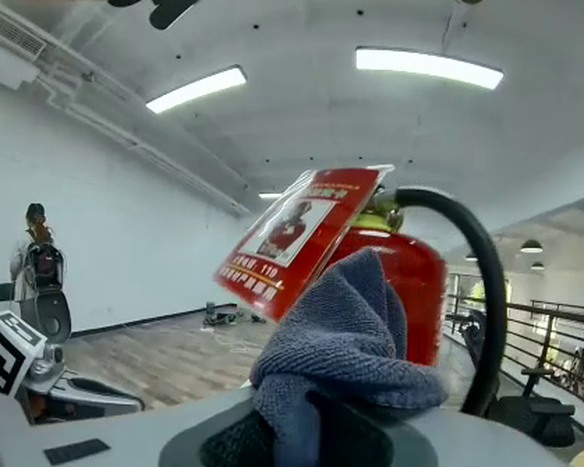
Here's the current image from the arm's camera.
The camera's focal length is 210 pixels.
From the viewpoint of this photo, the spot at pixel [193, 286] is 4.31 metres away.
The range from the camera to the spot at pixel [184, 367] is 1.98 metres.
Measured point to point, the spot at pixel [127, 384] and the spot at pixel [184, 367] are 0.68 metres apart.
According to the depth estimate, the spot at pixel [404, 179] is 4.61 metres from the camera.
